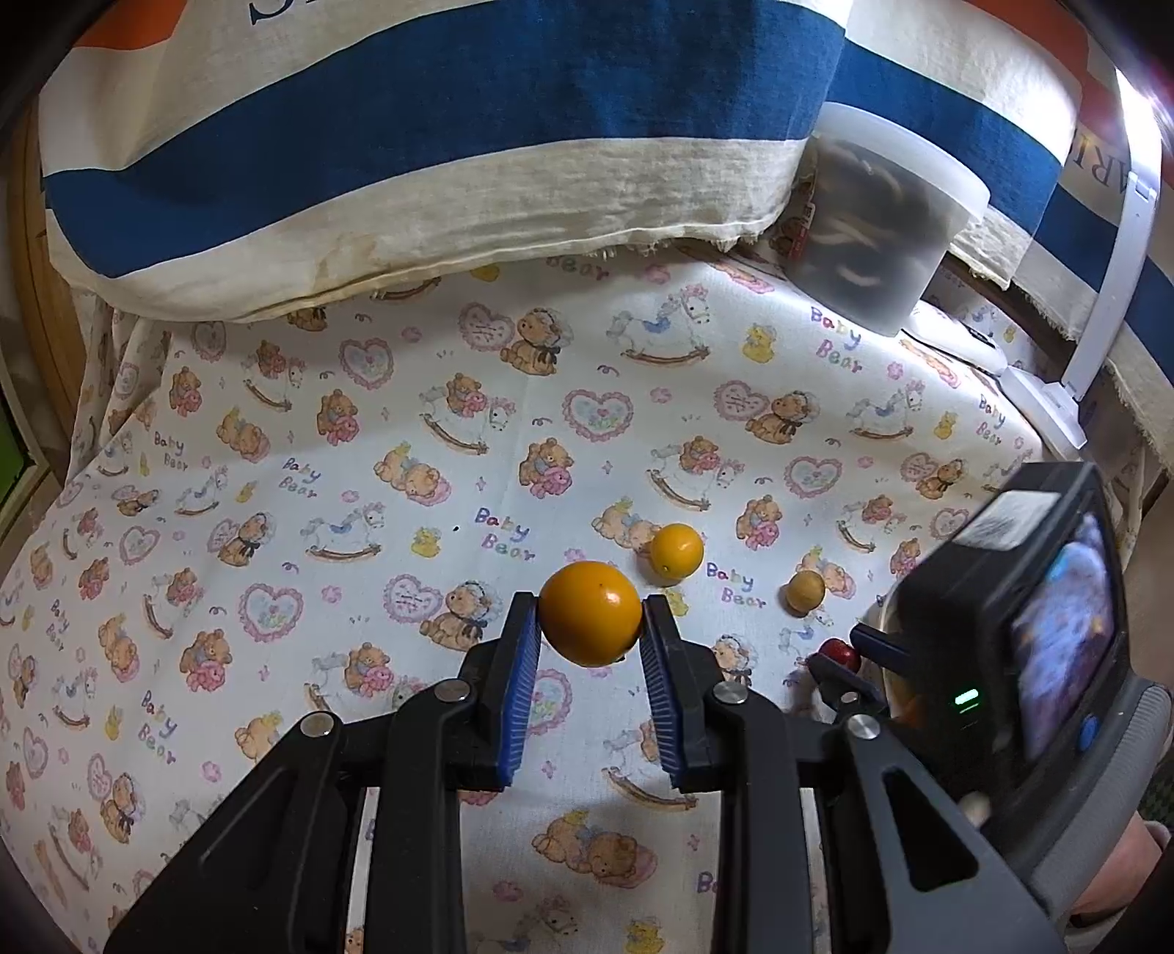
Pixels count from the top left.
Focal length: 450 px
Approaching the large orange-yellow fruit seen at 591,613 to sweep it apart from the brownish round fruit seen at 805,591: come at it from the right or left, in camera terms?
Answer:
Right.
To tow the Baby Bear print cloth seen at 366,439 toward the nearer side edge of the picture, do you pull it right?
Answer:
No.
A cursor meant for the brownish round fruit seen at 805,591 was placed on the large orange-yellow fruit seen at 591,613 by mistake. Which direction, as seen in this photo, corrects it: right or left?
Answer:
Right.
